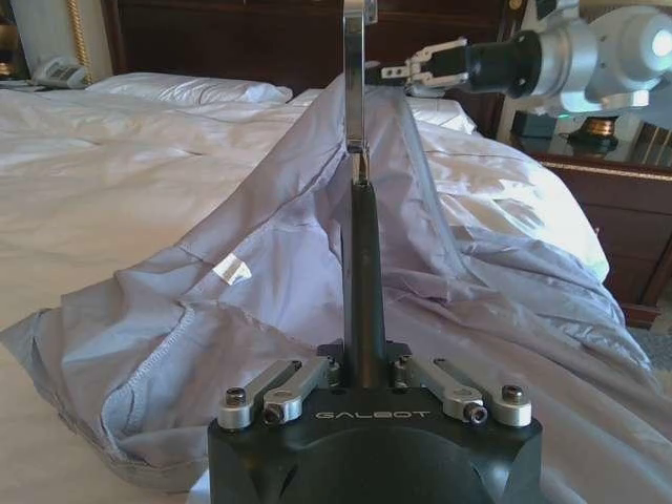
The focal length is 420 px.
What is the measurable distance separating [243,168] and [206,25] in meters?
1.375

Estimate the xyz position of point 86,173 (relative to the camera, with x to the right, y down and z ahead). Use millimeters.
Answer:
(-523, -174, 852)

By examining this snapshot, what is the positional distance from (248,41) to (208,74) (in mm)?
269

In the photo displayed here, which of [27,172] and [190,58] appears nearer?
[27,172]

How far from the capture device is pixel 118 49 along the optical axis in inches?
80.50

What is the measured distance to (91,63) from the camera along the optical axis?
2.172m

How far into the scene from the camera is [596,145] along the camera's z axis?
152.9 cm

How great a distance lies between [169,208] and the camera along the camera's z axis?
720mm

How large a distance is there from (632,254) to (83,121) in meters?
1.811

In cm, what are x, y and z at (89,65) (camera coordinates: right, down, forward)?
(-132.2, -102.0, 218.0)

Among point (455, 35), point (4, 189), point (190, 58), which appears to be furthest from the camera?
point (190, 58)

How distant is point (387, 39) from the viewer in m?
1.765

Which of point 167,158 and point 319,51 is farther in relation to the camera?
point 319,51

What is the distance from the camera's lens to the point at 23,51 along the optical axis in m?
2.241

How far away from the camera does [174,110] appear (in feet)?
3.904

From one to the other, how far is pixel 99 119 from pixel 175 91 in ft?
2.132

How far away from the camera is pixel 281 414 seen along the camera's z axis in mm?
134

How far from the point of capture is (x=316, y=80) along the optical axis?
191.1 cm

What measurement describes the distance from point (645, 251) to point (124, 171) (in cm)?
163.3

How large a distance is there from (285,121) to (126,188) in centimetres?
50.5

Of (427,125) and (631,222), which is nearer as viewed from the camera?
(427,125)

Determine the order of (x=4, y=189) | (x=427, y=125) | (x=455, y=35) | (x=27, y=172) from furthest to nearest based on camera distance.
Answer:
(x=455, y=35) → (x=427, y=125) → (x=27, y=172) → (x=4, y=189)

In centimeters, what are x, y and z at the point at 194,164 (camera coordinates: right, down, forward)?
(-32.1, -20.8, 92.4)
